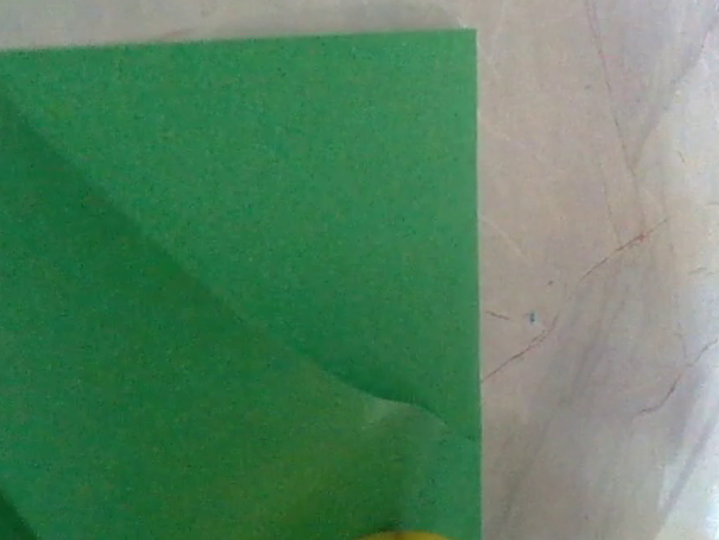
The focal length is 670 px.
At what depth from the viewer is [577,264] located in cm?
11.9

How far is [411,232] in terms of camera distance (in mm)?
85

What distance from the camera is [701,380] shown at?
0.185m

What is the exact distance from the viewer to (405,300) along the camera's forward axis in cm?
8.6

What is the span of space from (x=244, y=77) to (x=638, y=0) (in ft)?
0.283

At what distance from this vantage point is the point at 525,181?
4.03 inches

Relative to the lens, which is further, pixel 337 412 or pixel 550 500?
pixel 550 500

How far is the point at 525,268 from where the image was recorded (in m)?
0.106

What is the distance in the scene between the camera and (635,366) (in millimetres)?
148

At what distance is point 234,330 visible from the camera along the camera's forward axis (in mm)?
69

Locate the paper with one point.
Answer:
(200, 334)

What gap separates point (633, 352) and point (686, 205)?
0.123 feet

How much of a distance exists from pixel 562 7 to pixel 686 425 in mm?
133

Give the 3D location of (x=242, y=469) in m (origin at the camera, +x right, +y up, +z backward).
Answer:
(-0.013, -0.022, -0.072)

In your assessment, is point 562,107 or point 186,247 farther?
point 562,107

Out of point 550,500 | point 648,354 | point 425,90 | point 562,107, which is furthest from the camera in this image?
point 648,354

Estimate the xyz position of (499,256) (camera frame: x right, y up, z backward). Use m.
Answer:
(0.021, 0.002, -0.101)
